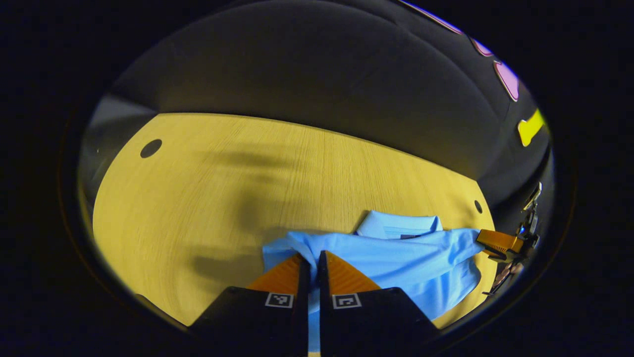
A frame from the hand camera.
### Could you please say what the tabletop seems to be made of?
It seems to be made of wood, or something with a wood-grain finish.

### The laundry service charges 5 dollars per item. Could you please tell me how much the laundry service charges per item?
The laundry service charges 5 dollars per item.

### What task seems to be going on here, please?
Robot grippers seem to be handling a garment, perhaps to fold or straighten it.

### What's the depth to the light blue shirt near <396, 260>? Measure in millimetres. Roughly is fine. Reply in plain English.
From where the picture was taken, the light blue shirt near <396, 260> is about 159 mm away.

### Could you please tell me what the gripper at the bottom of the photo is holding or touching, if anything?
A light blue shirt.

